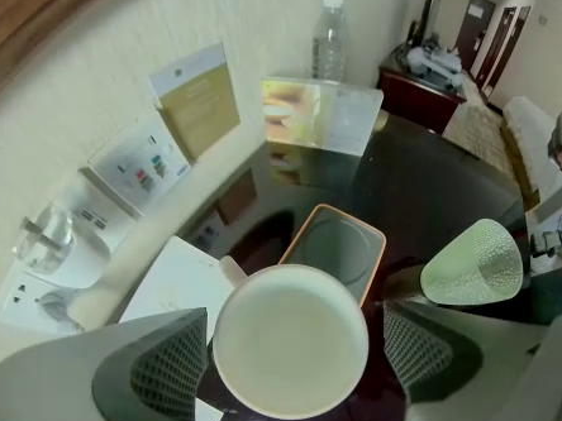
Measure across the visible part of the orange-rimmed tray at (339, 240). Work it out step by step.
Real size ≈ 10.0 cm
Opposite edges: (299, 230), (377, 272)
Size in pixels = √((377 − 299)² + (272 − 230)²) = 89 px
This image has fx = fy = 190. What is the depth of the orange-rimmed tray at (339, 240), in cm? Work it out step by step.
Depth = focal length × real size ÷ size in pixels = 190 × 10.0 ÷ 89 = 21.3 cm
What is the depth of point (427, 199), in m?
0.272
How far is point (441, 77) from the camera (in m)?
0.748
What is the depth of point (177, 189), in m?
0.226
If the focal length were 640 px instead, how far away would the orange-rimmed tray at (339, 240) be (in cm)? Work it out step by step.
Depth = focal length × real size ÷ size in pixels = 640 × 10.0 ÷ 89 = 71.9 cm
